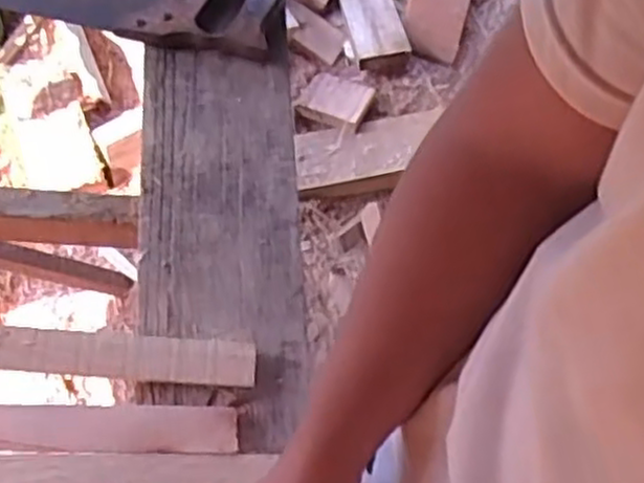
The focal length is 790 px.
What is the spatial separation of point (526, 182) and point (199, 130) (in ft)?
1.39

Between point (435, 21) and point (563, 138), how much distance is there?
121.9 cm

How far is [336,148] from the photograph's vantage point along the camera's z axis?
143.7cm

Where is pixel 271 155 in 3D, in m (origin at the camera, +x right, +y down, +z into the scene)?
(-0.050, -0.085, 0.781)

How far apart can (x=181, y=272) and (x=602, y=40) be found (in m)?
0.49

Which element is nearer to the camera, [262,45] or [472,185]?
[472,185]

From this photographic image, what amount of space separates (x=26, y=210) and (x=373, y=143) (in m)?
0.80

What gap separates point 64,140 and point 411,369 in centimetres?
95.3

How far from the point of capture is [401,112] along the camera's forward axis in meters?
1.50

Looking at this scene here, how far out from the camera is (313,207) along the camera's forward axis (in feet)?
4.61

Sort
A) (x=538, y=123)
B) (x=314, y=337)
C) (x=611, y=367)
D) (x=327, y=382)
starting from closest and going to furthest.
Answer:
(x=611, y=367)
(x=538, y=123)
(x=327, y=382)
(x=314, y=337)

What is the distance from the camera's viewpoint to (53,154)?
1276 millimetres

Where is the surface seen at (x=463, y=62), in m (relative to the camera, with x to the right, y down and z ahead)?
(0.273, -0.349, 1.558)

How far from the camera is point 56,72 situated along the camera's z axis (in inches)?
55.43

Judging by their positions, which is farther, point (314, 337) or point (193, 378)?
point (314, 337)

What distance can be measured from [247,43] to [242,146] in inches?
4.41

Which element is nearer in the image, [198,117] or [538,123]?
[538,123]

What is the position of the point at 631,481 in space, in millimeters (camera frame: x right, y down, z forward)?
(100, 77, 278)

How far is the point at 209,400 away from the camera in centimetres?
69.3

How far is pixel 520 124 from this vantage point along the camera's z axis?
0.41 metres

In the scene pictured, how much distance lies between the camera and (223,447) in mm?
669

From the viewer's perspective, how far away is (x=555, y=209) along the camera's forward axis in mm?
420

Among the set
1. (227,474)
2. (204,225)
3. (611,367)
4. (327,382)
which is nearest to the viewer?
(611,367)
